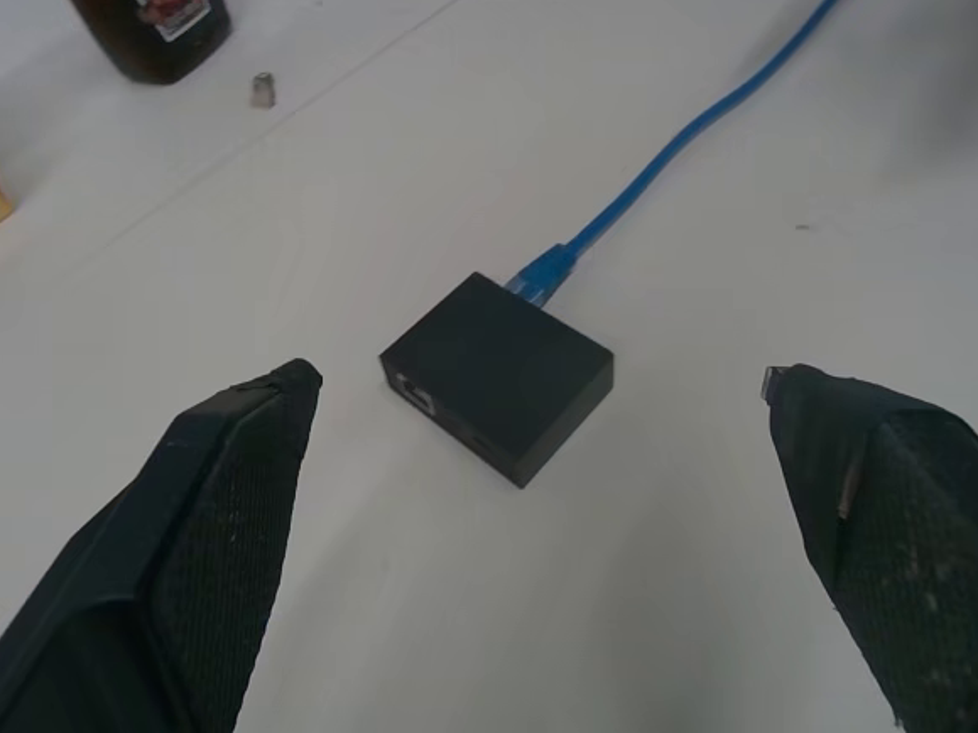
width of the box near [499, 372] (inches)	2
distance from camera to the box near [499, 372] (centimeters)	19
